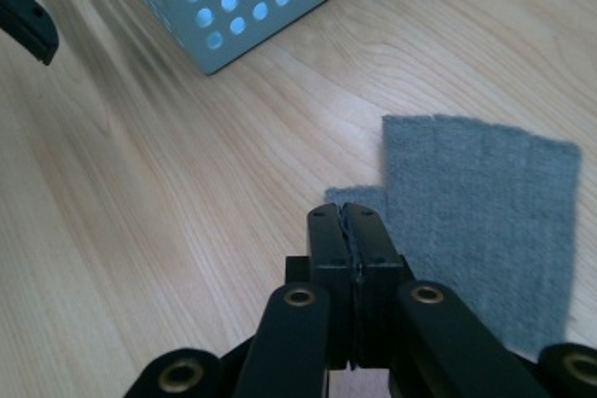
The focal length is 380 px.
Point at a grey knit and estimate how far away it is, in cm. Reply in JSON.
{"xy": [494, 225], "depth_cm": 16.5}
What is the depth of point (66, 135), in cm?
21.8
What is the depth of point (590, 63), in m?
0.195
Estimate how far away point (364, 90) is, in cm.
20.4
